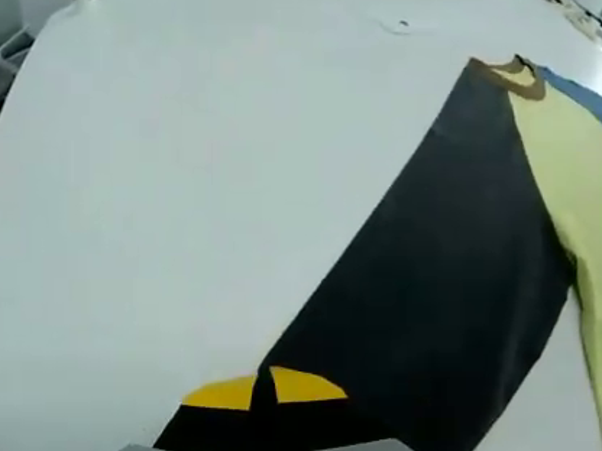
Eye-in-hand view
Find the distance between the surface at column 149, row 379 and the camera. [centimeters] 11.9
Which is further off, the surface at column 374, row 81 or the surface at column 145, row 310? surface at column 374, row 81
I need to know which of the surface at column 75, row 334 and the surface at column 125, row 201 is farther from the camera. surface at column 125, row 201
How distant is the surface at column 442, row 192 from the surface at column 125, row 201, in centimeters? 19.2
